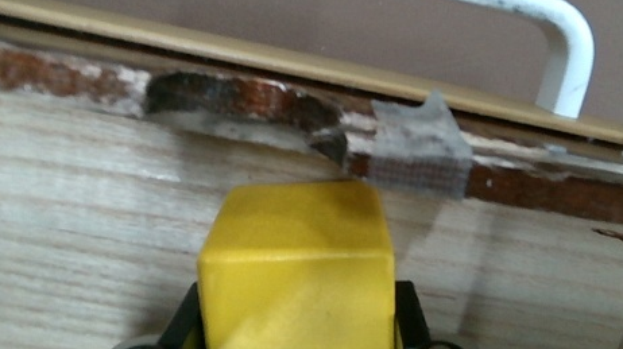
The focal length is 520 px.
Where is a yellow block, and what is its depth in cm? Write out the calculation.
Pixel: (297, 258)
Opposite edges: (201, 303), (392, 296)
Size in pixels = sqrt((392 - 201)**2 + (303 - 296)**2) = 191 px
True size ~ 4.9 cm
Distance from the camera = focal length * true size / size in pixels = 520 * 4.9 / 191 = 13.3 cm
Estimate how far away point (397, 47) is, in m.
0.281
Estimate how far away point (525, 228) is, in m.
0.179
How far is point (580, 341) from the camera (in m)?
0.193
